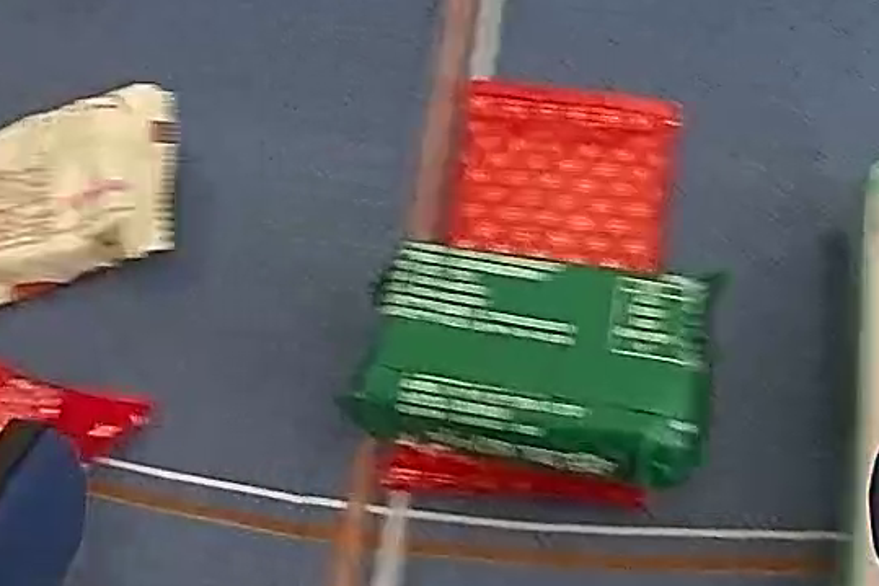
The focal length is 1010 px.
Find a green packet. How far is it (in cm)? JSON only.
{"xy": [569, 368], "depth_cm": 20.6}
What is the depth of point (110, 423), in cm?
23.4
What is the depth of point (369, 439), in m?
0.237
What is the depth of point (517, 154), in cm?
27.3
